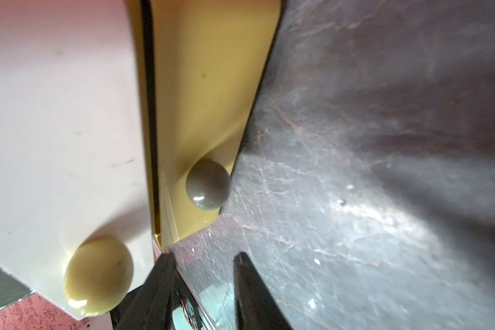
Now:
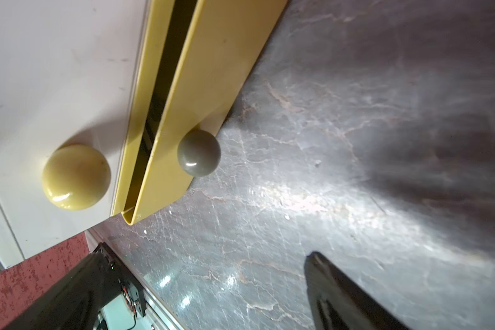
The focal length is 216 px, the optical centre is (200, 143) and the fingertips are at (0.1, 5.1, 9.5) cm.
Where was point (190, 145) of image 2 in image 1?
[197, 179]
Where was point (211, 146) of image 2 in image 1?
[218, 178]
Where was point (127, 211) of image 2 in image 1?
[160, 234]
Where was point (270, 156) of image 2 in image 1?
[290, 188]
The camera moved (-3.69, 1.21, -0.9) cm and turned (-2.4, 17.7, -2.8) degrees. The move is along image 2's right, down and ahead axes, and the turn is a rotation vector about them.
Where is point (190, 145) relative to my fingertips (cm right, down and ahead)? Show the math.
Match in image 1: (197, 179)
Lens distortion: small
Corrected for the turn = (197, 179) rotated by (2.4, -17.7, 2.8) degrees = (126, 170)
Shift in x = 126 - 190 = -64 px
Pixels from centre = 126 - 200 = -74 px
Depth = (focal length · move right - pixels from centre · move ahead) / shift = (216 · (-3.69) - (-74) · (-0.9)) / (-64) = (-797.04 - 66.6) / (-64) = -863.64 / (-64) = 13.5 cm
Right of the camera = (x - centre x) · depth / focal length = (190 - 200) · 13.5 / 216 = -0.6 cm
Down from the camera = (y - centre y) · depth / focal length = (145 - 143) · 13.5 / 216 = 0.1 cm
From the fingertips = (right, down, depth) - fingertips = (-0.6, 0.1, 13.5) - (0.1, 5.1, 9.5) = (-0.7, -5.0, 4.0) cm
Is that point where the fingertips would close? no
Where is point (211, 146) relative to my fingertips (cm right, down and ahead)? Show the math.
Match in image 1: (218, 178)
Lens distortion: small
Corrected for the turn = (218, 178) rotated by (2.4, -17.7, 2.8) degrees = (149, 169)
Shift in x = 149 - 211 = -62 px
Pixels from centre = 149 - 200 = -51 px
Depth = (focal length · move right - pixels from centre · move ahead) / shift = (216 · (-3.69) - (-51) · (-0.9)) / (-62) = (-797.04 - 45.9) / (-62) = -842.94 / (-62) = 13.6 cm
Right of the camera = (x - centre x) · depth / focal length = (211 - 200) · 13.6 / 216 = 0.7 cm
Down from the camera = (y - centre y) · depth / focal length = (146 - 143) · 13.6 / 216 = 0.2 cm
From the fingertips = (right, down, depth) - fingertips = (0.7, 0.2, 13.6) - (0.1, 5.1, 9.5) = (0.6, -4.9, 4.1) cm
Is that point where the fingertips would close? no
